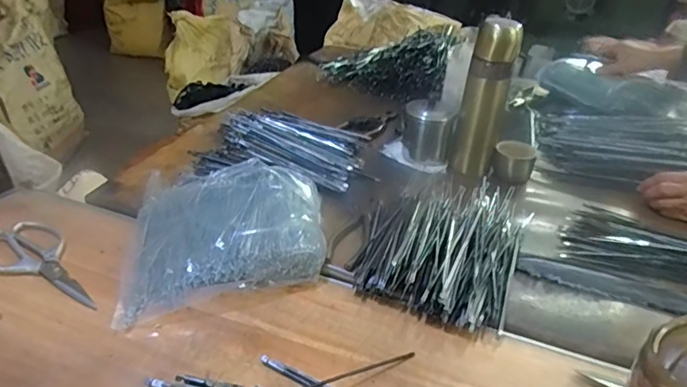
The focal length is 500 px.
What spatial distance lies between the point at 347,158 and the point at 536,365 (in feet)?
1.303

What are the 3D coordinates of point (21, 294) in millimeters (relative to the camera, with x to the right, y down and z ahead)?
(-359, 113, 556)

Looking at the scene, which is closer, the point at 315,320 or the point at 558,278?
the point at 315,320

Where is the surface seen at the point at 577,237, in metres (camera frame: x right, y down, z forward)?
(0.307, 0.058, 0.654)

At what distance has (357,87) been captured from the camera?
111.6 cm

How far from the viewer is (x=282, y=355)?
1.610ft

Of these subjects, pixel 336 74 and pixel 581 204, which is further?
pixel 336 74

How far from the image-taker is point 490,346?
520mm

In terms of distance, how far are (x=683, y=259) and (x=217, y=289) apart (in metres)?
0.557

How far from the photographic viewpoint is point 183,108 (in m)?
1.577

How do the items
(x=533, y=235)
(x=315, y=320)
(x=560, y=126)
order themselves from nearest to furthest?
(x=315, y=320) → (x=533, y=235) → (x=560, y=126)

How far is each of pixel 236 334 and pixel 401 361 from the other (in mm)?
171

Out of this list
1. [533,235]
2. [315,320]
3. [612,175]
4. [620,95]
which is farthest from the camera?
[620,95]

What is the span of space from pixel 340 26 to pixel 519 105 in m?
0.854

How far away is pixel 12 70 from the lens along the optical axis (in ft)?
6.008

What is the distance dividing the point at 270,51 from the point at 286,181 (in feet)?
5.171

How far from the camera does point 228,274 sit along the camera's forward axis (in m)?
0.558

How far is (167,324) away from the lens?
0.522 m

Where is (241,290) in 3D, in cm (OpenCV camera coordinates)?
(-11.5, 11.0, 56.2)

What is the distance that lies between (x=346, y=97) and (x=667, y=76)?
695 millimetres

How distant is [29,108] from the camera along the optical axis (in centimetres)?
184.8

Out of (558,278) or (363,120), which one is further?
(363,120)

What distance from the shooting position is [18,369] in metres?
0.465
